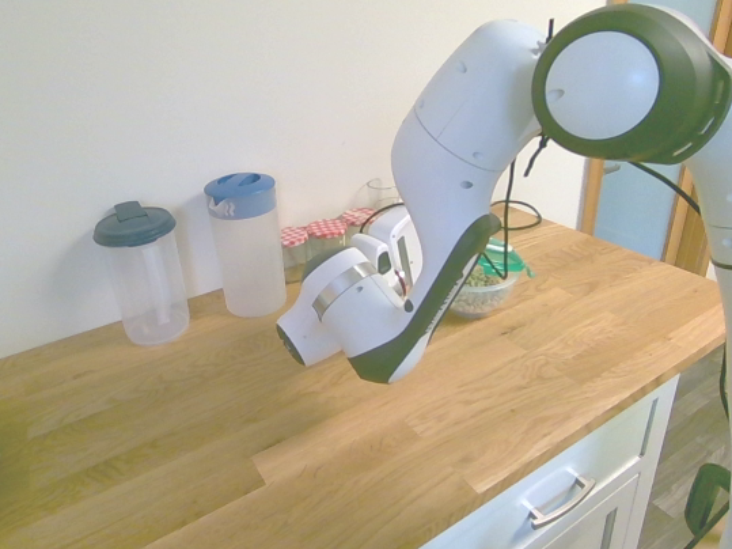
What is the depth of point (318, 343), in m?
0.71
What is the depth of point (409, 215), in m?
0.53
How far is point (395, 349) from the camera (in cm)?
60.7
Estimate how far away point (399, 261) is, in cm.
79.4
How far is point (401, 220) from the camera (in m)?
0.77
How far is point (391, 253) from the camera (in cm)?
76.1
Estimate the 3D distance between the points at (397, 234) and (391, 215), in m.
0.04
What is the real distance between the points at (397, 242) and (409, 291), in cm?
9.2
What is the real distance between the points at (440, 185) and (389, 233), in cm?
26.9
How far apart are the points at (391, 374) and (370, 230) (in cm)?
23.4
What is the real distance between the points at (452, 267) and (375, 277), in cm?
14.9
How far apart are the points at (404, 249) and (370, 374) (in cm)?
22.3
